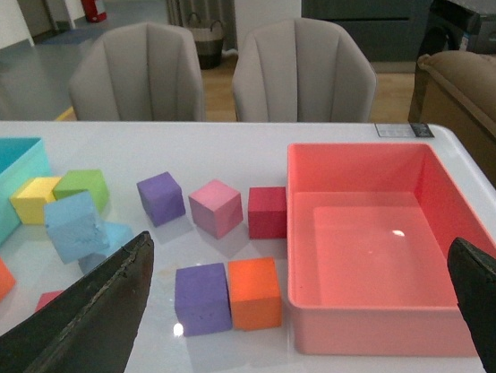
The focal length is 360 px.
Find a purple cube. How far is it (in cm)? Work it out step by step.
Location: (202, 298)
Edges: (197, 266), (206, 333)
Size in the image = sqrt((206 - 197)^2 + (333 - 266)^2) = 68 px
Physical size ≈ 8.2 cm
Depth = focal length * physical size / size in the image = 360 * 8.2 / 68 = 43.4 cm
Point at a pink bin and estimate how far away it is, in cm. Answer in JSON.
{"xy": [377, 212], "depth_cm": 62.9}
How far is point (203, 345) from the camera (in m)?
0.433
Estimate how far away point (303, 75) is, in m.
1.112
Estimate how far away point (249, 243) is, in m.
0.580
